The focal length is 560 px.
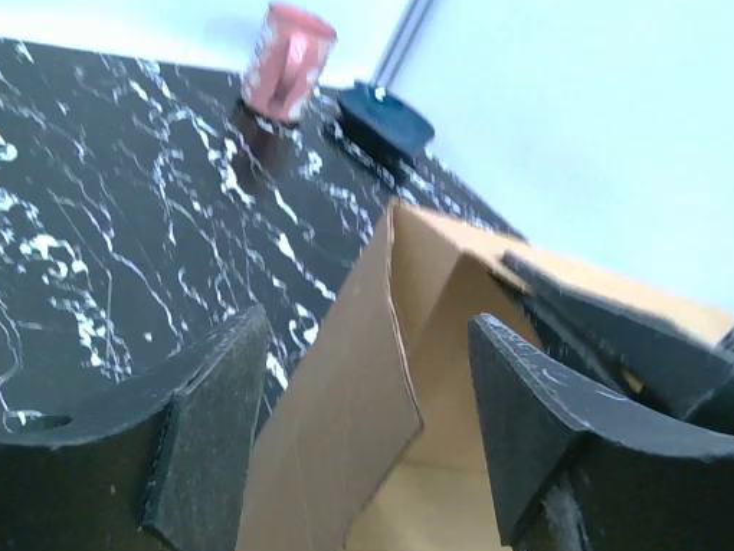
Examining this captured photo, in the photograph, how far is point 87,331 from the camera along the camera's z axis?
13.63 inches

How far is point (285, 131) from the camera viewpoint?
0.68m

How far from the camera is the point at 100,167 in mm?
471

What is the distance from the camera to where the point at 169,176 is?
50.4 cm

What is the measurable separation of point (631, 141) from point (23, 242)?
670 millimetres

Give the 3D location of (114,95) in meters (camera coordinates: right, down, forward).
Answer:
(-0.258, -0.184, 0.568)

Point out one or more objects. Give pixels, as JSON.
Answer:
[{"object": "box", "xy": [347, 438]}]

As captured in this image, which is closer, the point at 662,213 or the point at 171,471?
the point at 171,471

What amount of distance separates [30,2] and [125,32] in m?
0.10

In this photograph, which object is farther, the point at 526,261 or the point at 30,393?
the point at 30,393

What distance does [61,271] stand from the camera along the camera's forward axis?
14.61 inches

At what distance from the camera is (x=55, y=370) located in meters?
0.32

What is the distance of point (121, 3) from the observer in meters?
0.63

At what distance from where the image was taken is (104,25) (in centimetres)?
63.5

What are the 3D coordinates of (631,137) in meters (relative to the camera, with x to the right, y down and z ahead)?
(0.337, -0.176, 0.700)

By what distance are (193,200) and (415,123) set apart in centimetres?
42.8

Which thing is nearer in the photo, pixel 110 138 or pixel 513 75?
pixel 110 138

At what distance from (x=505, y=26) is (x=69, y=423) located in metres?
0.86
